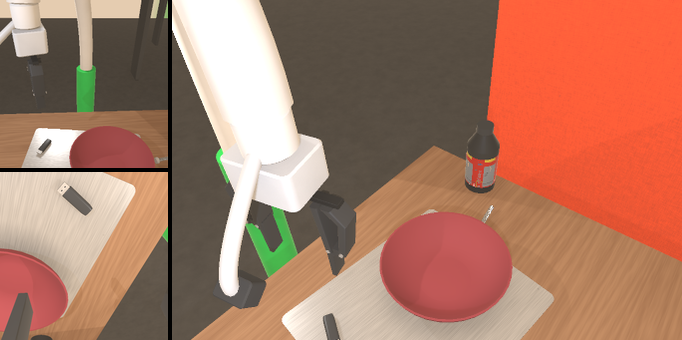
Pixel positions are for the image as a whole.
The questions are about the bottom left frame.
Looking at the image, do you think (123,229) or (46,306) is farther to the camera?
(46,306)

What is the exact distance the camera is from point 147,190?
0.24 m

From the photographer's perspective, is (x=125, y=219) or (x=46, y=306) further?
(x=46, y=306)

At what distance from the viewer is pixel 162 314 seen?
1582 millimetres

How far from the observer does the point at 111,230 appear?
0.27m

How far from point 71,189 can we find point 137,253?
15.7cm

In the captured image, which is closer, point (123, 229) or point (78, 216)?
point (78, 216)

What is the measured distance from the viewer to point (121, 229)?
27.1cm

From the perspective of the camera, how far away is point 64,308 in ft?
0.97

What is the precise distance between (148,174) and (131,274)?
0.17 m

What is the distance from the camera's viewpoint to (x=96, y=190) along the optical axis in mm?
230

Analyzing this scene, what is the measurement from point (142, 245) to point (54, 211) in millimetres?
154

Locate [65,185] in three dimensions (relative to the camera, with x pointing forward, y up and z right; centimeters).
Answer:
(21.5, 8.7, -2.2)

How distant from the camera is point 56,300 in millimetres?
316

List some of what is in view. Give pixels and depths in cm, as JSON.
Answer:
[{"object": "plug", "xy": [75, 198], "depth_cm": 22.4}, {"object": "bowl", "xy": [3, 285], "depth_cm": 31.5}]

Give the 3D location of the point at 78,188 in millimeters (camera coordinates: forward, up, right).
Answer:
(226, 87, -7)

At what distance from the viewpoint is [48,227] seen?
256mm

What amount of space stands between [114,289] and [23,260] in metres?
0.19
